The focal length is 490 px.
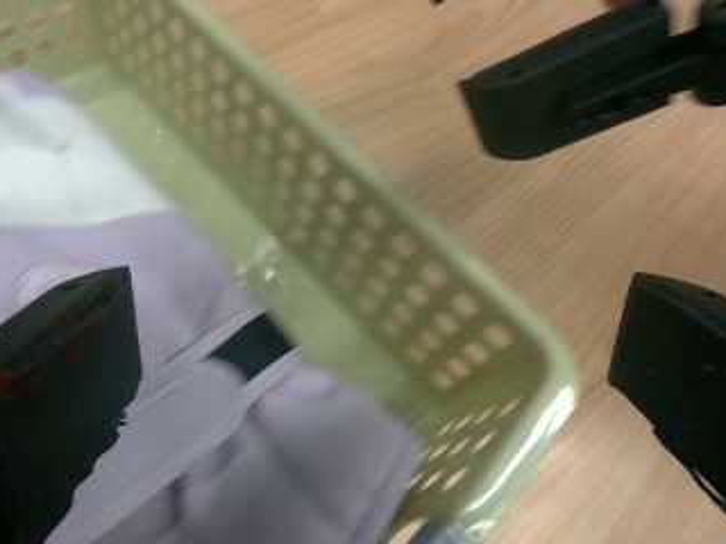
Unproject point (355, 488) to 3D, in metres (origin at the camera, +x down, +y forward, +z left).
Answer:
(0.065, 0.147, 0.003)

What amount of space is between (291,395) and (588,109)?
0.109 metres

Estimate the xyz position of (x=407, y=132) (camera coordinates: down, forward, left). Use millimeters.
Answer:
(-86, 306, -27)

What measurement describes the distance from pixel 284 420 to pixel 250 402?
0.039 ft

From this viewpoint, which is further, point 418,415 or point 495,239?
point 495,239

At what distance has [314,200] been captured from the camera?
202 millimetres

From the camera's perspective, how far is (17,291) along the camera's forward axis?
0.442 ft

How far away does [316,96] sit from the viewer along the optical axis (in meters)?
0.302

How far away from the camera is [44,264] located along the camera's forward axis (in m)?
0.141

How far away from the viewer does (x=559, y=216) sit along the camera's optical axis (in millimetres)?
302

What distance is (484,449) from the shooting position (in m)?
0.148

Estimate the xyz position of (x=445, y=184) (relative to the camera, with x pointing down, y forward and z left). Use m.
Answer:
(-0.051, 0.292, -0.048)

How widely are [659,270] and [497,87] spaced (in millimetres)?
246

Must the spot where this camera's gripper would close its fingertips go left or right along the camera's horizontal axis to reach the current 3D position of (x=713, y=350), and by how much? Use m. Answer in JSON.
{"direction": "right", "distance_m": 0.048}

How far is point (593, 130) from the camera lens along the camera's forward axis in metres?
0.112

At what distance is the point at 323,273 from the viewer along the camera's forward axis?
229 millimetres

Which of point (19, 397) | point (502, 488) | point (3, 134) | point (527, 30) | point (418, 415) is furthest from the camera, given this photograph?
point (527, 30)

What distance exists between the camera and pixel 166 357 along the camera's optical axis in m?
0.141

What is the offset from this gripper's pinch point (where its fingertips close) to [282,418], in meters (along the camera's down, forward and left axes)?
(0.036, 0.030, 0.026)

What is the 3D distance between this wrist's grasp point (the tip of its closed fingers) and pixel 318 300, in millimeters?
122

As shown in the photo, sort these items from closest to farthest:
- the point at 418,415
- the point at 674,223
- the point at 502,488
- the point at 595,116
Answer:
the point at 595,116
the point at 502,488
the point at 418,415
the point at 674,223

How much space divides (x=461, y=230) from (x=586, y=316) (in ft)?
0.263

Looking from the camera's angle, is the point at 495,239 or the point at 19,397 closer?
the point at 19,397

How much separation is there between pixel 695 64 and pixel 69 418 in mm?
126

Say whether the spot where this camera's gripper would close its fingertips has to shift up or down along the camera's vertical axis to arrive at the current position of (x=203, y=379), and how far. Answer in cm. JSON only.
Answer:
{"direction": "down", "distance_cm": 2.3}

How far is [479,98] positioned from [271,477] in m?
0.114

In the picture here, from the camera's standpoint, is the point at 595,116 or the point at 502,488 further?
the point at 502,488
